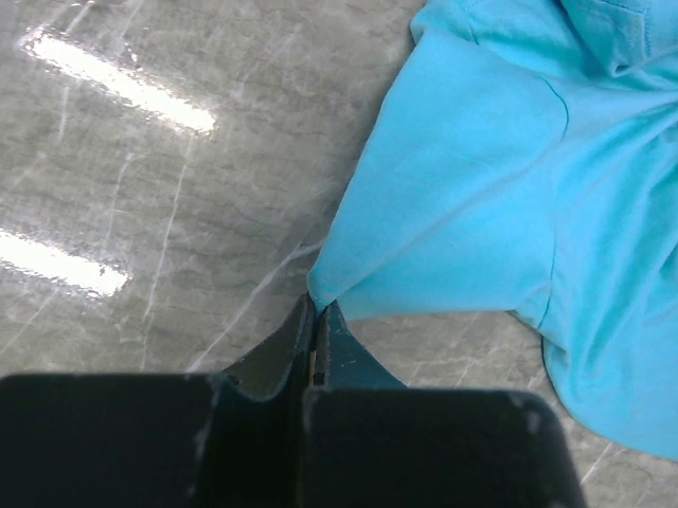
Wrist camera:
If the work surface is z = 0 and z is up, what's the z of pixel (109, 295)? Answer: It's 0mm up.
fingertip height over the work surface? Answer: I'd estimate 55mm.
